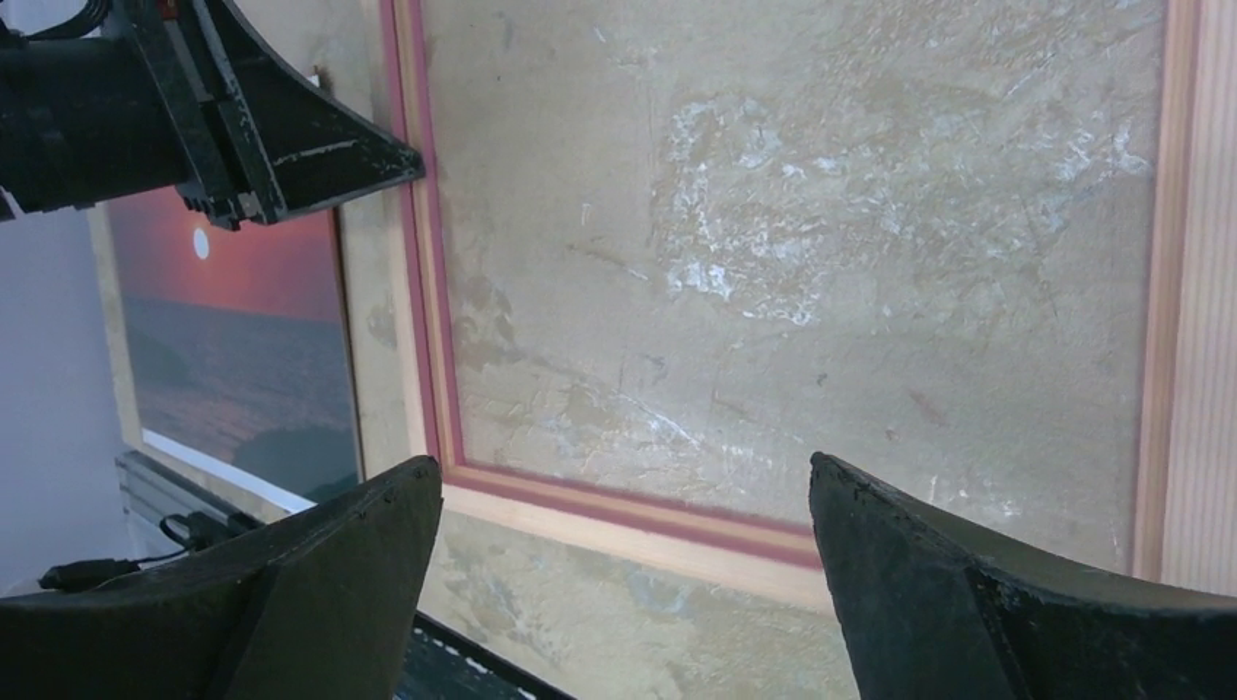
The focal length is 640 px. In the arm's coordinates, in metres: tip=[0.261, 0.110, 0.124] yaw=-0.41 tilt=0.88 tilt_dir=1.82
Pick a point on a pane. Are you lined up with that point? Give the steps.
Pane: at (797, 200)
Spot straight below the gripper: (798, 392)
Error right in the picture ≈ -0.003 m
Error up in the picture ≈ 0.070 m
Picture right, in the arm's axes = (cos(yaw), sin(yaw)) = (cos(-0.41), sin(-0.41)) = (0.917, -0.399)
Picture up, in the arm's axes = (-sin(yaw), cos(yaw)) = (0.399, 0.917)
Move = error right * picture right + error up * picture up = -0.003 * (0.917, -0.399) + 0.070 * (0.399, 0.917) = (0.025, 0.065) m
New position = tip + move = (0.261, 0.110) + (0.025, 0.065) = (0.286, 0.175) m
Length of the move = sqrt(0.025^2 + 0.065^2) = 0.070 m
Lined up (within 0.02 m)? 0.070 >= 0.02, so no
